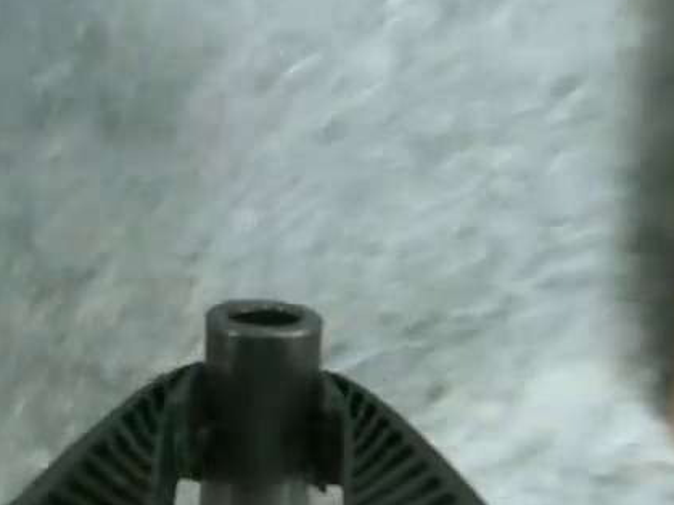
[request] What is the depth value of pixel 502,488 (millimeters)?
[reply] Roughly 200 millimeters.
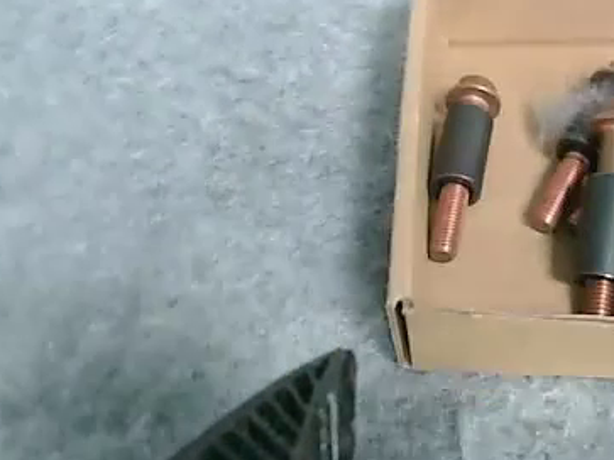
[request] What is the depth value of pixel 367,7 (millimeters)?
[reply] Roughly 343 millimeters.
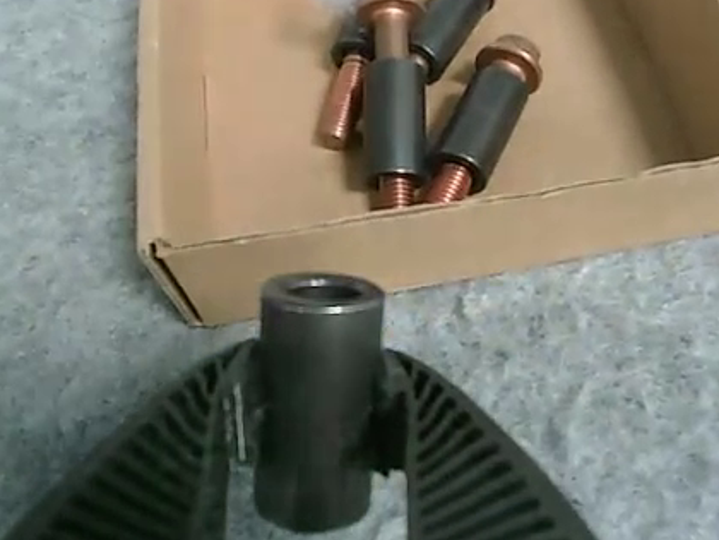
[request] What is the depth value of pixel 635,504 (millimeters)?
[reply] Roughly 174 millimeters.
